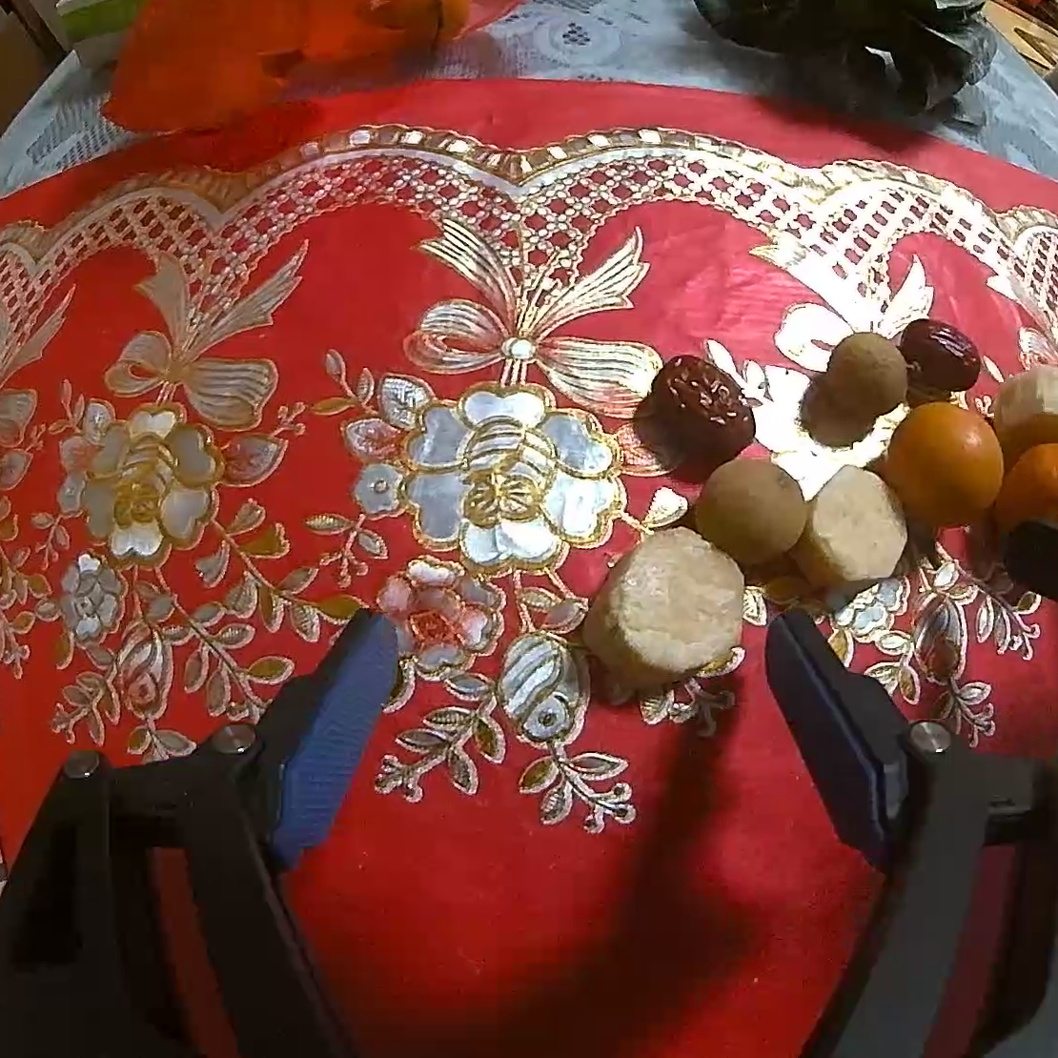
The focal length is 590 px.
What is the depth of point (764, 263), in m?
0.175
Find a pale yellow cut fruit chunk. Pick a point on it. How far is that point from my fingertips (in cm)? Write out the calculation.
Where the fingertips would meet: at (580, 612), depth: about 13.1 cm
Pale yellow cut fruit chunk: at (664, 612), depth: about 11.6 cm
Forward = object depth - fingertip depth = 11.6 - 13.1 = -1.5 cm
Right of the fingertips: about 1.7 cm
Down from the fingertips: about -0.4 cm
Straight-line distance = sqrt(forward^2 + right^2 + down^2) = sqrt((-1.5)^2 + 1.7^2 + (-0.4)^2) = 2.3 cm
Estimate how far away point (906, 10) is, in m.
0.173
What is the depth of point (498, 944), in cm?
10.1
